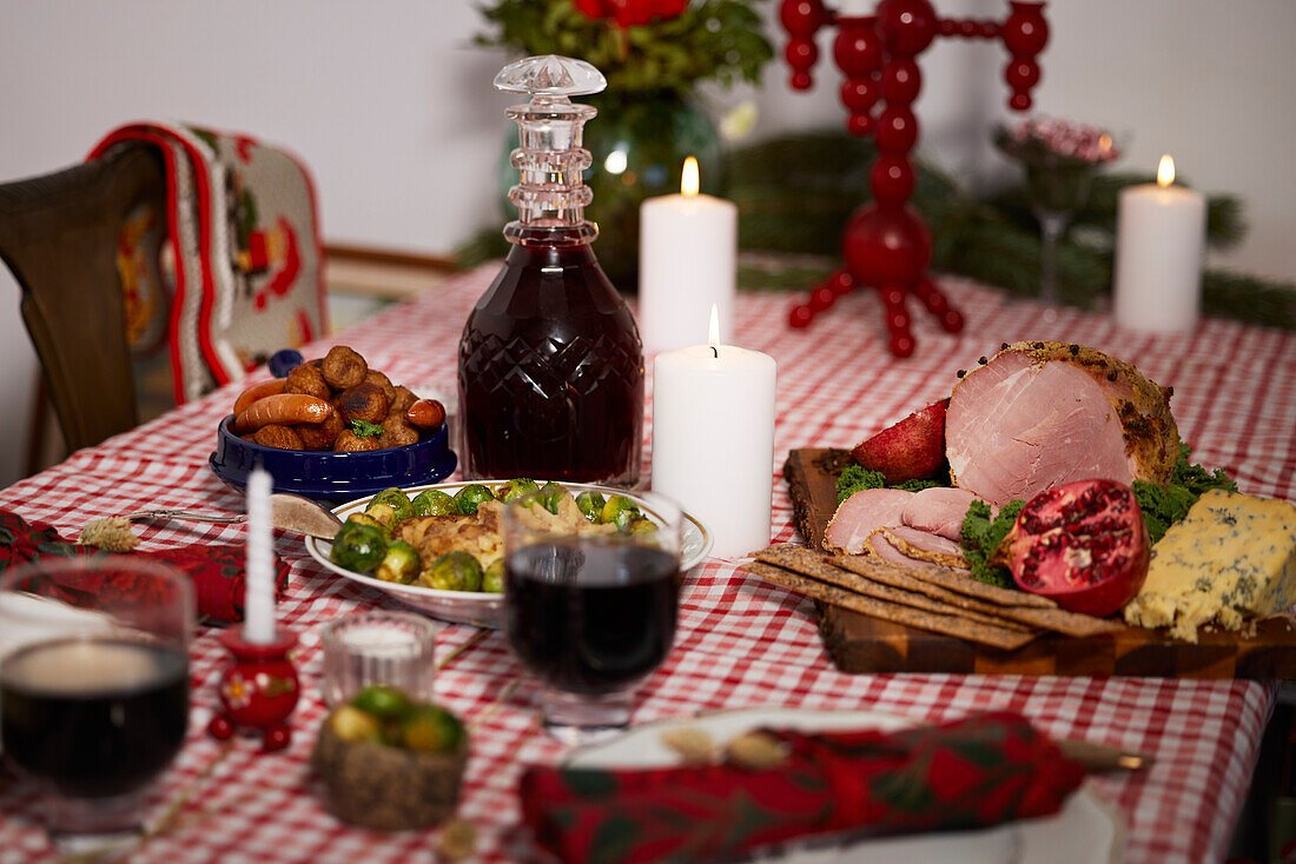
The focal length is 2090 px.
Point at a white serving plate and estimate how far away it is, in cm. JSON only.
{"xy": [481, 602], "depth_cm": 115.1}
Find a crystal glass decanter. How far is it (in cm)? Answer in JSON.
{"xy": [553, 312], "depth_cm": 132.8}
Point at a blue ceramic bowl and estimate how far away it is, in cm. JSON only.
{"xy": [335, 466], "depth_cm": 129.1}
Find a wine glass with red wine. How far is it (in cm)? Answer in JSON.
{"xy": [592, 606], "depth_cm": 103.9}
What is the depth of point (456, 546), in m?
1.183
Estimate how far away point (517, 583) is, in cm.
105.3
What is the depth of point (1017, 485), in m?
1.297
